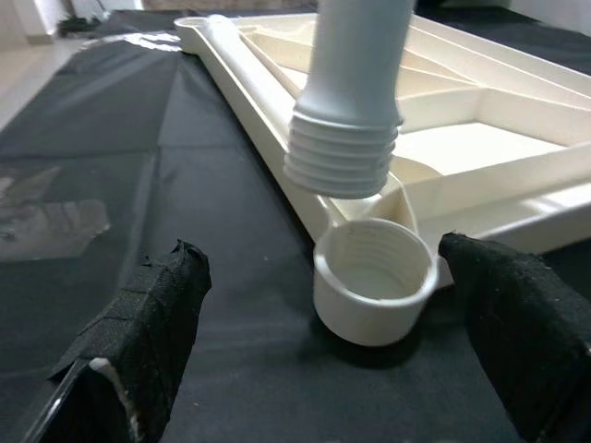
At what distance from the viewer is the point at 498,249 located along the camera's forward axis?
0.270 ft

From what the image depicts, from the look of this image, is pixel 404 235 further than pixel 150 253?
No

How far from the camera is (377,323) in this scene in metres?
0.16

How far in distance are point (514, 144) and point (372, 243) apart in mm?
209

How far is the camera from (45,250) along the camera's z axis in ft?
0.64

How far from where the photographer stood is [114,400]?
0.195 feet

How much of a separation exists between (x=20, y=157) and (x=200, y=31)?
26.9cm

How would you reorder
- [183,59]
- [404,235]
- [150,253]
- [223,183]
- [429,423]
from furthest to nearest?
[183,59] → [223,183] → [150,253] → [404,235] → [429,423]

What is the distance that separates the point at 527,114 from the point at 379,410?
0.955ft

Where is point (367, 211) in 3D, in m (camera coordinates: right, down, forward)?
(0.034, -0.005, 0.187)

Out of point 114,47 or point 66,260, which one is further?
point 114,47

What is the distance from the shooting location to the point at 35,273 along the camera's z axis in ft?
0.60

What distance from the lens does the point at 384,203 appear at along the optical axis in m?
0.19

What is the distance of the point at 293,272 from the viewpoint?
7.49 inches

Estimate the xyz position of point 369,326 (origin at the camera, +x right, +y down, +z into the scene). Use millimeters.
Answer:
(29, 43, 156)

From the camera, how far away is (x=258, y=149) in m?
0.29

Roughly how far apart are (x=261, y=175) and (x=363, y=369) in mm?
152

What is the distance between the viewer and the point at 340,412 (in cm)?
14.0

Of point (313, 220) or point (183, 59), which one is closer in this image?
point (313, 220)

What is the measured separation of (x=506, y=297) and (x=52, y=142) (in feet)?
1.04

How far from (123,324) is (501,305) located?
0.07 meters

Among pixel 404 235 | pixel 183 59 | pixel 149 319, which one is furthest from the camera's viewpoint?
pixel 183 59

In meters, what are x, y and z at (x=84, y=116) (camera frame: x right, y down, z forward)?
(-0.183, -0.090, 0.319)
